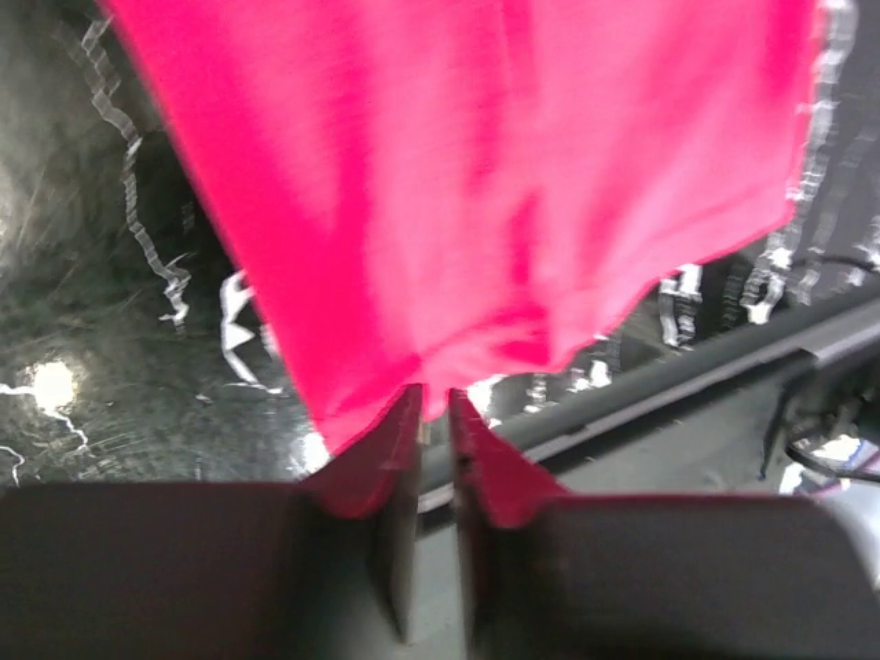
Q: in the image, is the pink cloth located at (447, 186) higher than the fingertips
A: yes
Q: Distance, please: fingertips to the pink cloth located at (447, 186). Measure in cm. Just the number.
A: 6.2
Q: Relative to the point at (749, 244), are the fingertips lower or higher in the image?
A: lower
